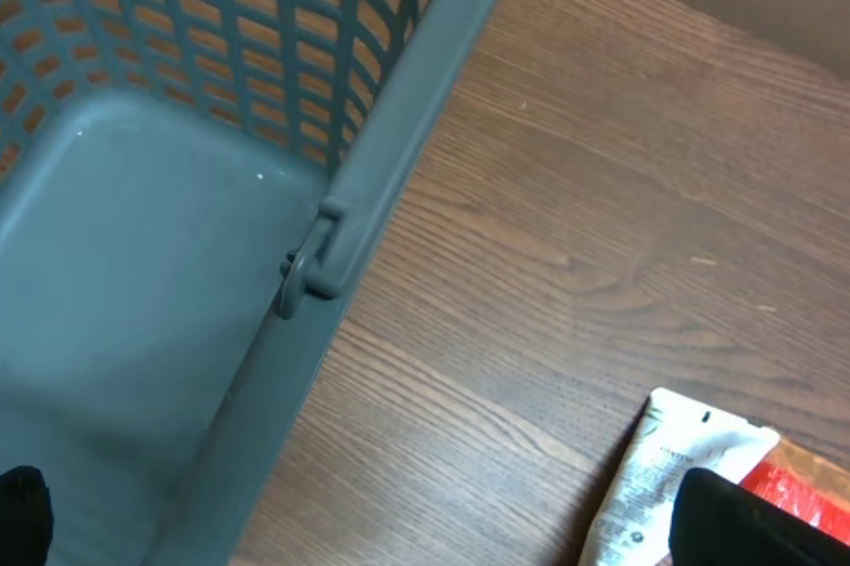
Please estimate the fingertips' distance from the basket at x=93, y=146. Answer: 40.2 cm
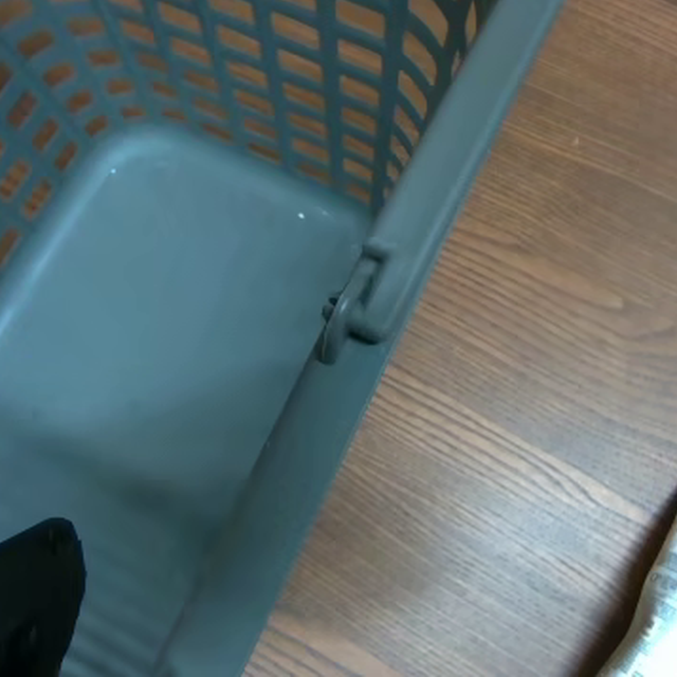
Please estimate the fingertips' distance from the basket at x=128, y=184. Answer: 40.2 cm
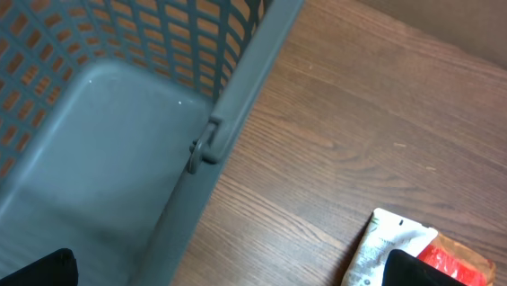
Please estimate the fingertips' distance from the basket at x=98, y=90. Answer: 39.8 cm
